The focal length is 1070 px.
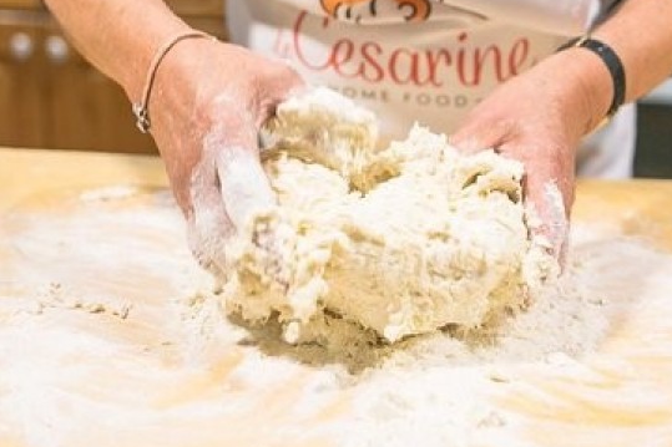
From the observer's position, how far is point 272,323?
83 centimetres

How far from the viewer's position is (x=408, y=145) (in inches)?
35.5

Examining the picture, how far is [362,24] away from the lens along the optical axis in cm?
111

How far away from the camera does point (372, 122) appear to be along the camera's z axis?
87 centimetres

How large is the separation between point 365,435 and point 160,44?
0.43 metres

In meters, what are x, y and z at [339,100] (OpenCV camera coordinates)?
(0.00, -0.10, 0.85)

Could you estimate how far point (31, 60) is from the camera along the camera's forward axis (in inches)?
88.0

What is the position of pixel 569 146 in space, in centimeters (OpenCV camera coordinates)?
(20, -7, 91)

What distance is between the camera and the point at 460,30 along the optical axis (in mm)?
1106

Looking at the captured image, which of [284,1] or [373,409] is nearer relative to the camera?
[373,409]

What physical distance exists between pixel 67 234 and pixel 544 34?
527 mm

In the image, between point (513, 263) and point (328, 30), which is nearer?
point (513, 263)

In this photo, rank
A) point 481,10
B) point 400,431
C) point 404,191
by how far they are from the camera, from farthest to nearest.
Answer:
point 481,10 > point 404,191 > point 400,431

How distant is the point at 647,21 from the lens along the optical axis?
1063 millimetres

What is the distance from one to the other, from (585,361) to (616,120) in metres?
0.55

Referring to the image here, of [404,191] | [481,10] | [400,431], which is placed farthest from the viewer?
[481,10]

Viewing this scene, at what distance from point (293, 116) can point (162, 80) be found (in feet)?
0.43

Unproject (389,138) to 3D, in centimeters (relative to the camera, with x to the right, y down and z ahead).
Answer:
(6, -9, 115)

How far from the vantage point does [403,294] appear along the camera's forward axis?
30.5 inches

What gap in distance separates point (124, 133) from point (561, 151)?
1.51 meters

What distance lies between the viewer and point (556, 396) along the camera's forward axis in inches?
28.8

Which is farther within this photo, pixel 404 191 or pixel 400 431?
pixel 404 191

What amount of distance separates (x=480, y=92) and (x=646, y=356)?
420 mm
